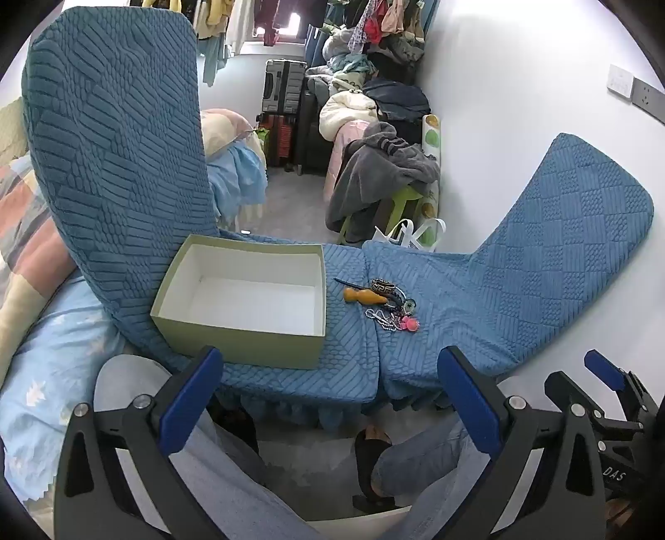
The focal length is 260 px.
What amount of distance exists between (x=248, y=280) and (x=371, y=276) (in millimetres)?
254

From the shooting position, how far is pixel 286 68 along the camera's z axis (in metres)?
1.249

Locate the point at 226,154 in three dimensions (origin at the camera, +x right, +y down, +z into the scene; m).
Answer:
(-0.289, -0.336, 0.621)

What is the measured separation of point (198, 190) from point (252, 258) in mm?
183

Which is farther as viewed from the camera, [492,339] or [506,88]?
[506,88]

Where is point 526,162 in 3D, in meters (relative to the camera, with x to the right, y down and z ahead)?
(0.613, -0.346, 0.558)

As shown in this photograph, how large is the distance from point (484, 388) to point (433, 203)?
3.724 feet

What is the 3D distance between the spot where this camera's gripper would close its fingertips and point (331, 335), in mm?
312

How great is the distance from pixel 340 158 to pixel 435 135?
20.02 inches

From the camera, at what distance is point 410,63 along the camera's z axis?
1.216 meters

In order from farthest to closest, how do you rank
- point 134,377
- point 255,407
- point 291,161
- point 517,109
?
1. point 291,161
2. point 517,109
3. point 255,407
4. point 134,377

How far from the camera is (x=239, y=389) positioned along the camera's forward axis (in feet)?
1.153

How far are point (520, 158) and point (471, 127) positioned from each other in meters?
0.347

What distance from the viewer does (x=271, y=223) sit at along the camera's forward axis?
52.48 inches

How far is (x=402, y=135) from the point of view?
1.098m

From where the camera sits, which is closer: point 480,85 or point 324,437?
point 324,437

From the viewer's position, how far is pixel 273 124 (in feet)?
5.053

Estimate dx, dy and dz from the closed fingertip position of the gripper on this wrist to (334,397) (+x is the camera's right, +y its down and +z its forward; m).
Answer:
(0.008, 0.154, 0.226)

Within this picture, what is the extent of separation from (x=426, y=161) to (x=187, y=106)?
86.3 centimetres

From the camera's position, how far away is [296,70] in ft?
4.165

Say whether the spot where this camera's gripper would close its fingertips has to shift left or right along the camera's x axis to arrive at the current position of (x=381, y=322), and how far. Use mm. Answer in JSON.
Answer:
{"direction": "right", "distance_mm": 98}

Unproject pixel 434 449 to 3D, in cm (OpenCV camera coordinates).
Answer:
(20.5, 34.3, 37.8)

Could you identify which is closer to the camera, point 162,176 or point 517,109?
point 162,176

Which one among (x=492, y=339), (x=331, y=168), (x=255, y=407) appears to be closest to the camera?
(x=255, y=407)

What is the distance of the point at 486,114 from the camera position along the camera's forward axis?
0.713 meters

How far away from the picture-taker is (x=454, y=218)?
964mm

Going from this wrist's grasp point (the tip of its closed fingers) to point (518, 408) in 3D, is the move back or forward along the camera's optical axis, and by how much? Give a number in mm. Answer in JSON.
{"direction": "back", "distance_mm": 72}
